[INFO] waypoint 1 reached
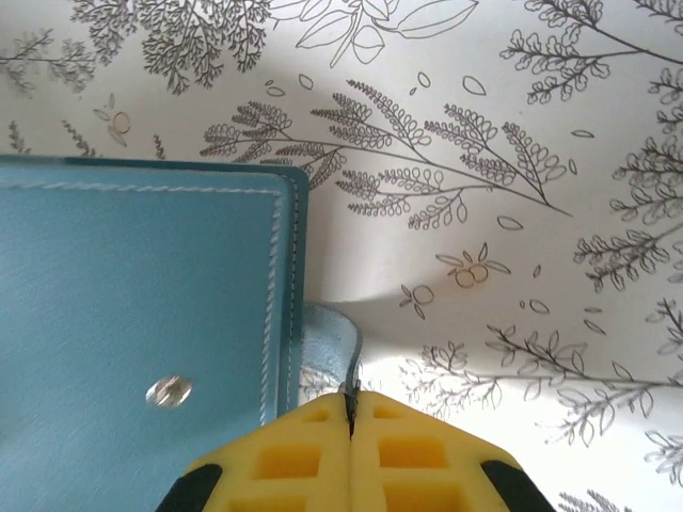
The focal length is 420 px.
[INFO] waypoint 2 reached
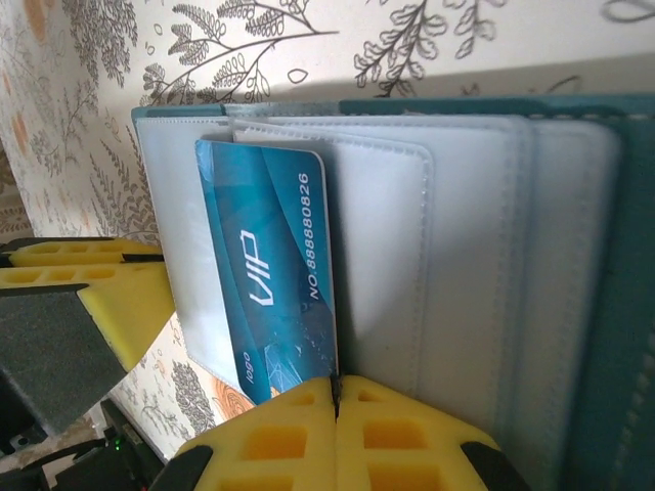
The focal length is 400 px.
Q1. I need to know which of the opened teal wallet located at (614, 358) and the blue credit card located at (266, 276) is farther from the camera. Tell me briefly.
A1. Probably the blue credit card.

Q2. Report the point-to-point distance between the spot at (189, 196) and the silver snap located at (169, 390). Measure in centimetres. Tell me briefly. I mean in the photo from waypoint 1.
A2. About 5.0 centimetres.

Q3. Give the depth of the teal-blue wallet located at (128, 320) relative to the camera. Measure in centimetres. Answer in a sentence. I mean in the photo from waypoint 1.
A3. The teal-blue wallet located at (128, 320) sits about 9.5 centimetres away.

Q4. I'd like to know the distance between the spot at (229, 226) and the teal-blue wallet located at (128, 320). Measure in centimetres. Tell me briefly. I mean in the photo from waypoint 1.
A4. Just about 3.2 centimetres.

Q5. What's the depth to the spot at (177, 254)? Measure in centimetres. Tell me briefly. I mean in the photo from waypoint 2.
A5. Approximately 14.0 centimetres.

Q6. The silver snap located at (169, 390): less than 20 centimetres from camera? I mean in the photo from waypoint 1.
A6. Yes

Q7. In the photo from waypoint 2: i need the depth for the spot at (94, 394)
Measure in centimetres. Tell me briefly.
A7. Depth: 14.0 centimetres.

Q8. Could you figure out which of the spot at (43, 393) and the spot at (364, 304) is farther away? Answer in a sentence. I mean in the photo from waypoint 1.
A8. The spot at (364, 304) is farther.

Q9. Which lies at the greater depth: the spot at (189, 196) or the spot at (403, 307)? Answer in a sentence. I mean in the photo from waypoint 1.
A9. It would be the spot at (403, 307).

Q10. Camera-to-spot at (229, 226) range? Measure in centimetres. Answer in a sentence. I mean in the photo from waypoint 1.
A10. The depth is 9.6 centimetres.

